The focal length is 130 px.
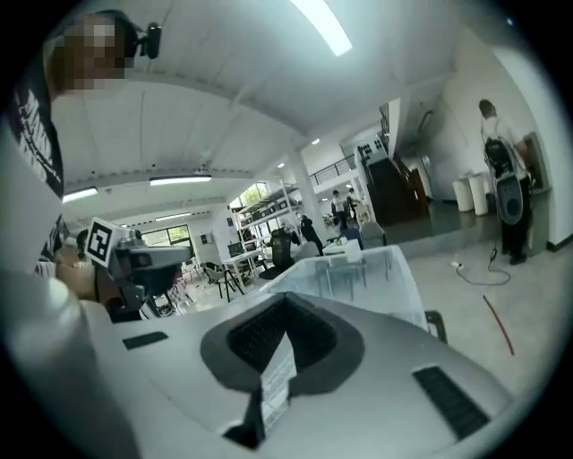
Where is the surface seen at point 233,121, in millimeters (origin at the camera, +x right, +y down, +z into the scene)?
(-799, -1589, 1647)

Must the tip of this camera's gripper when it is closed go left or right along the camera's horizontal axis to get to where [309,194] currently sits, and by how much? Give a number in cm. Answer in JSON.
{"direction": "right", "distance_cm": 46.2}

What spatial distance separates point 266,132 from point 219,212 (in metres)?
4.78

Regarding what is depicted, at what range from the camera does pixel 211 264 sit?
4121 mm

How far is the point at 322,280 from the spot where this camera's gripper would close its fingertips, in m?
0.58

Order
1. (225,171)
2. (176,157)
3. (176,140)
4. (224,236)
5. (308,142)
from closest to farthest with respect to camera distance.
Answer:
(176,140), (176,157), (308,142), (225,171), (224,236)

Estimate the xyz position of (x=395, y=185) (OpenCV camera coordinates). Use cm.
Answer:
(388.9, -150.5, 394.7)

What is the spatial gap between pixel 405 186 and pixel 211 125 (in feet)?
18.10

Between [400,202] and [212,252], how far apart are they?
23.896 feet

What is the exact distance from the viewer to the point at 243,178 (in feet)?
11.08

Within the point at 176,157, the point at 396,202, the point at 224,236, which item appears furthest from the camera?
the point at 224,236

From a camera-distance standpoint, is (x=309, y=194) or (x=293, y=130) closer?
(x=293, y=130)

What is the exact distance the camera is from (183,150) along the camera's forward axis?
176.0cm

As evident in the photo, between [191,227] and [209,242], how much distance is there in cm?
102.7

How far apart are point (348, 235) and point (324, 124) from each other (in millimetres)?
2060

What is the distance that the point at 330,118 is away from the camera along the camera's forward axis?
2.00 m

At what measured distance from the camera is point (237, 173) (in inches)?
128.26

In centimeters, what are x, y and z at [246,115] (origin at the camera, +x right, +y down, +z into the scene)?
(-58.5, -164.9, 161.0)

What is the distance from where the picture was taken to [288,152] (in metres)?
2.69

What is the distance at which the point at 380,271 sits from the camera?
0.45 m

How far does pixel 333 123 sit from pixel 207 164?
262.4 cm

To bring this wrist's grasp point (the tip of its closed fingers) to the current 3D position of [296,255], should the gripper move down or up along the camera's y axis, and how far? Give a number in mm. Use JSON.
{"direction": "down", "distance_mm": 391}

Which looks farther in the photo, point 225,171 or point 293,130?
point 225,171

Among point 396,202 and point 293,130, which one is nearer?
point 293,130

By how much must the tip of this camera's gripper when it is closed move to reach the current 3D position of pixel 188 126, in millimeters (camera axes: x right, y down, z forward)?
(-1363, -1457, 1272)

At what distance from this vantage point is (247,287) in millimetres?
3026

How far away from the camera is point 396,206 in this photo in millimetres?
3531
